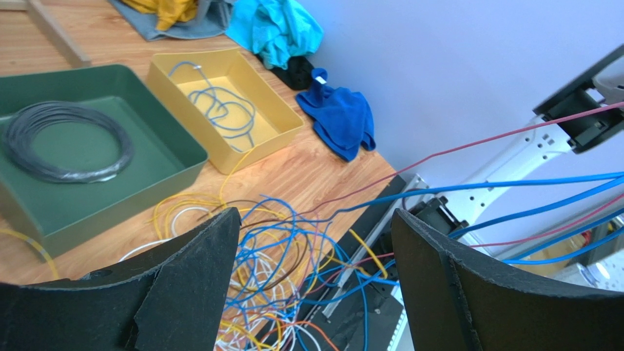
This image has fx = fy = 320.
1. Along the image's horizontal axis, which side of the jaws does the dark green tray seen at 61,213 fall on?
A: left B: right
A
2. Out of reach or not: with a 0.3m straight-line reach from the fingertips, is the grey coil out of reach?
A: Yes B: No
A
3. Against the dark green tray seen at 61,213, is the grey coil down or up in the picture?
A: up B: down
A
